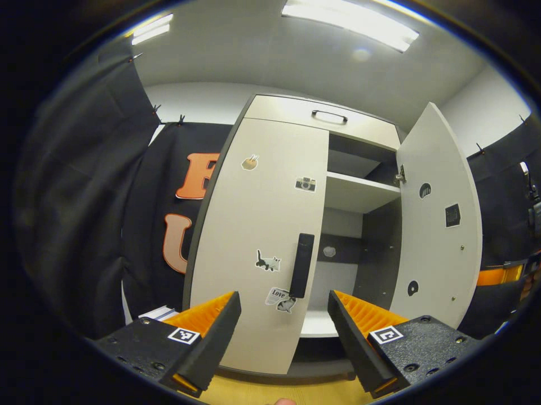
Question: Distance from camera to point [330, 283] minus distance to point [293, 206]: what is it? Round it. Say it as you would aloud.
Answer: Twenty-two centimetres.

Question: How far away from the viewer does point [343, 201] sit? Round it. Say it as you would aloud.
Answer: Fifty-eight centimetres.

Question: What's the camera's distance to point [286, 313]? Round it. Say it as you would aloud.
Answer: Thirty-two centimetres.

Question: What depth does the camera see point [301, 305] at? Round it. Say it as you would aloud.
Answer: Thirty-two centimetres.

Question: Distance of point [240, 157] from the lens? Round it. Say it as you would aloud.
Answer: Forty-three centimetres.

